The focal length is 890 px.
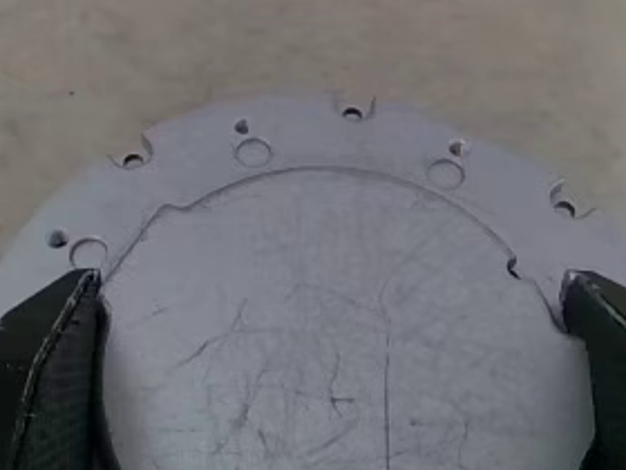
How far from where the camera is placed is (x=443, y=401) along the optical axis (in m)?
0.097

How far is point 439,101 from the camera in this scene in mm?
156

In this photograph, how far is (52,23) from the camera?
0.516ft

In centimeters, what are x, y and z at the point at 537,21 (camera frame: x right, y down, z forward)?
(4.3, -4.1, 16.8)

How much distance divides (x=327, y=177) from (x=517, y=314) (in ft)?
0.095

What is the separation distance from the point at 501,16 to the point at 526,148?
0.106ft

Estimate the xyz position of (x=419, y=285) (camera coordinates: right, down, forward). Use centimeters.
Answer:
(1.2, 0.6, 10.6)

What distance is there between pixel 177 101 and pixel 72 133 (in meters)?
0.019

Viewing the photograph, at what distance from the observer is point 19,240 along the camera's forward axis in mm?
110

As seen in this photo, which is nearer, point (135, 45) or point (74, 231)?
point (74, 231)

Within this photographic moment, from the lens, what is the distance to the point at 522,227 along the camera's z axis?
0.113 meters

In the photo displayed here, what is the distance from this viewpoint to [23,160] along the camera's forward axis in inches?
5.44

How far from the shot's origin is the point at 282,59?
0.159 metres

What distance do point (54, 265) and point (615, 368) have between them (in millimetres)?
65

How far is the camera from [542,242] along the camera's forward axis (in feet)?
0.368

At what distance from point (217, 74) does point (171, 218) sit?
52 millimetres

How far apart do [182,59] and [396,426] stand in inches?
3.39

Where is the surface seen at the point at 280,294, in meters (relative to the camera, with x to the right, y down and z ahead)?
(-0.004, 0.007, 0.105)

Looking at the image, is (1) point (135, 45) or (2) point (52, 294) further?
(1) point (135, 45)

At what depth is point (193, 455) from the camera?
0.306 ft
